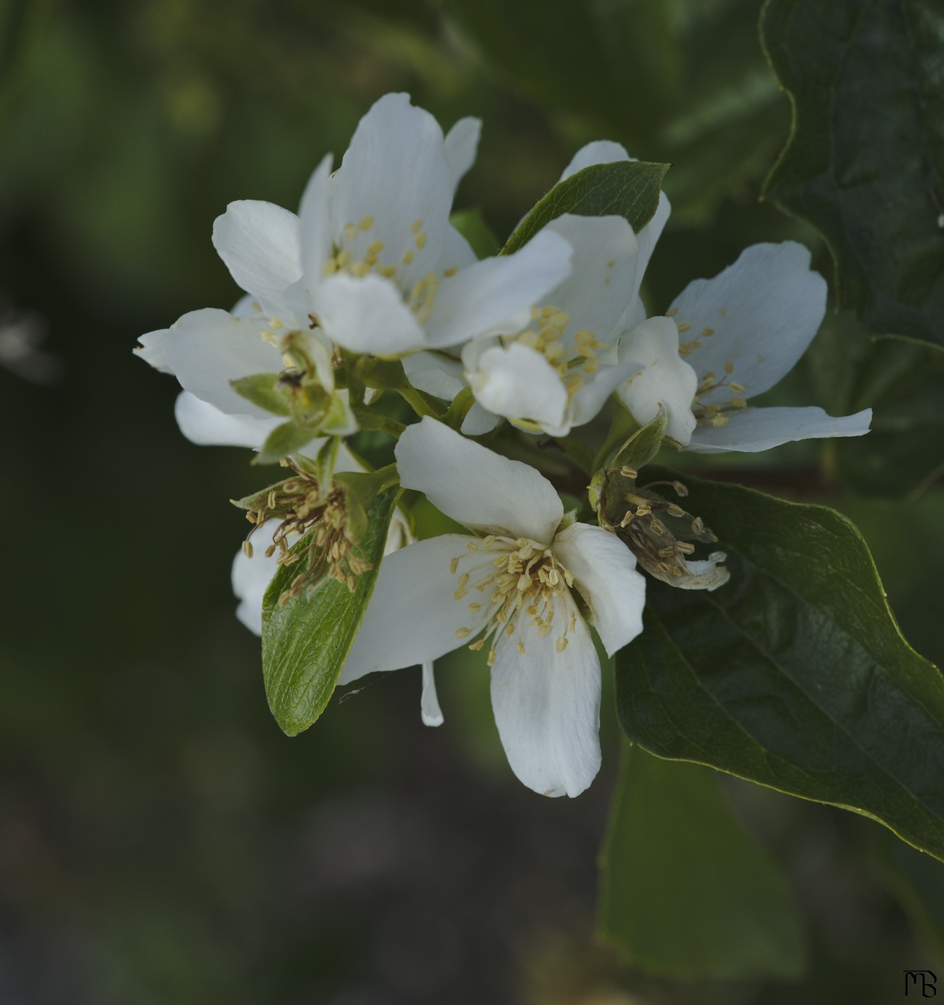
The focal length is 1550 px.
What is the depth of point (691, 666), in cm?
13.7
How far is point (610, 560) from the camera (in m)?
0.126
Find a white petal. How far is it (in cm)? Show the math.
Position in the image: (550, 708)
Endpoints: (557, 795), (569, 598)
Size in pixels = sqrt((569 - 557)**2 + (795 - 598)**2) = 197 px
Actual size ~ 1.7 cm
Distance = focal length * actual size / size in pixels = 1550 * 1.7 / 197 = 13.4 cm
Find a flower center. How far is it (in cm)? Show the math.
Position in the image: (517, 592)
Endpoints: (455, 557), (575, 625)
Size in pixels = sqrt((575 - 455)**2 + (625 - 557)**2) = 138 px
Actual size ~ 1.2 cm
Distance = focal length * actual size / size in pixels = 1550 * 1.2 / 138 = 13.5 cm
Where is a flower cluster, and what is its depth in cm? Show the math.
Position in the image: (478, 391)
Endpoints: (217, 220), (714, 587)
Size in pixels = sqrt((714 - 217)**2 + (587 - 220)**2) = 618 px
Actual size ~ 5.2 cm
Distance = focal length * actual size / size in pixels = 1550 * 5.2 / 618 = 13.0 cm
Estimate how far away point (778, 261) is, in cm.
14.1
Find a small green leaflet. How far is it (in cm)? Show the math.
Position in the image: (317, 630)
Endpoints: (276, 719), (386, 490)
Size in pixels = sqrt((386 - 276)**2 + (719 - 490)**2) = 254 px
Actual size ~ 2.1 cm
Distance = focal length * actual size / size in pixels = 1550 * 2.1 / 254 = 12.8 cm
